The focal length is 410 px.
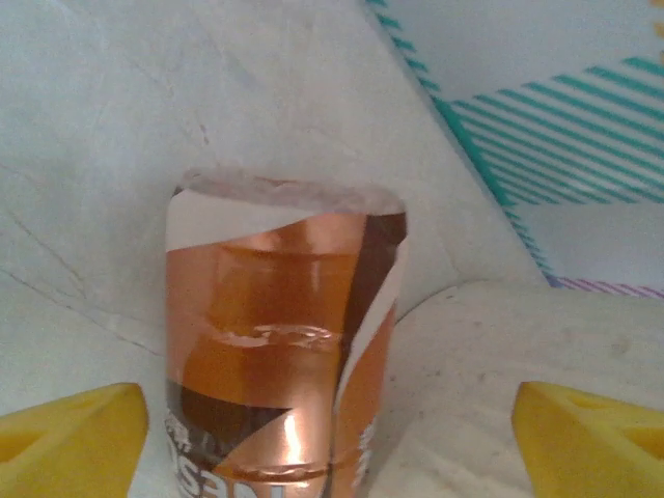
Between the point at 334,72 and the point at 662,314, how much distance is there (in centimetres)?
14.9

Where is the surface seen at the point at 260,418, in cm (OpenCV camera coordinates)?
(-1.4, 3.7, 8.8)

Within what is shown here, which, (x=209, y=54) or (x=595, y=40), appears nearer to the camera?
(x=209, y=54)

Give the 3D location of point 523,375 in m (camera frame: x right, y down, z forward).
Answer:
(0.071, 0.045, 0.146)

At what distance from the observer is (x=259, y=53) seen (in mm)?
135

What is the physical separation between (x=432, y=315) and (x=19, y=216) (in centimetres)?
16.0

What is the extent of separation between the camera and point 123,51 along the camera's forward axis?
0.363 feet

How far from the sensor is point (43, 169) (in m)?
0.10

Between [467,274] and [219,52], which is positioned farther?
[467,274]

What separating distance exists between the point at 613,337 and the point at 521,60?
11.5 cm

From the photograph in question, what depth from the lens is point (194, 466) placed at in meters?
0.10

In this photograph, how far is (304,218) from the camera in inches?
3.24

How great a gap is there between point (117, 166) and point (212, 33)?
0.05 m

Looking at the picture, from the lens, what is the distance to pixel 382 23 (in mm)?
185

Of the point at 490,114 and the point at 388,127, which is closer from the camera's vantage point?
the point at 388,127

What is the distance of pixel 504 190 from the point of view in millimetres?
248

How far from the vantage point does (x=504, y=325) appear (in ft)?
0.56
